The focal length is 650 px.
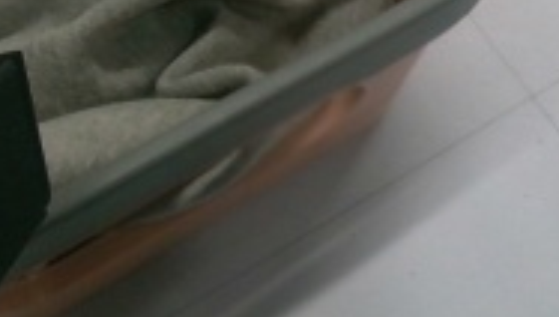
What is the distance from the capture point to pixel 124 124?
0.419ft

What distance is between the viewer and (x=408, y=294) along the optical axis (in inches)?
7.40

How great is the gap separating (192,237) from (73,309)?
38 millimetres

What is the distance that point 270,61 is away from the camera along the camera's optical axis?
0.556 ft

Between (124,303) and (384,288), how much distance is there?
0.243 feet

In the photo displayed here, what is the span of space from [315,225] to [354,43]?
89 millimetres

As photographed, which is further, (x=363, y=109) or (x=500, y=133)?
(x=500, y=133)

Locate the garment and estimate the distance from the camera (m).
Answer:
(136, 1), 0.134 m

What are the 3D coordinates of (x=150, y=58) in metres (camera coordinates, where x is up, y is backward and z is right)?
(0.022, -0.146, -0.028)

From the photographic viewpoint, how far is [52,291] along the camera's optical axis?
0.155 meters

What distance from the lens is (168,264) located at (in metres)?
0.190

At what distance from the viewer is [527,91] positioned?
21.2cm

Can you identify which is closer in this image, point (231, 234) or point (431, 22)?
point (431, 22)

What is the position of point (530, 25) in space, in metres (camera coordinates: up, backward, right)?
(0.047, -0.221, 0.088)

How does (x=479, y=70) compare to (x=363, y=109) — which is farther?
(x=479, y=70)

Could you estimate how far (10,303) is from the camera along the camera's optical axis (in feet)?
0.463

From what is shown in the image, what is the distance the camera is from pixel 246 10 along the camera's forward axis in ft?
0.507

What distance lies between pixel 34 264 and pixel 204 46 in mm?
62
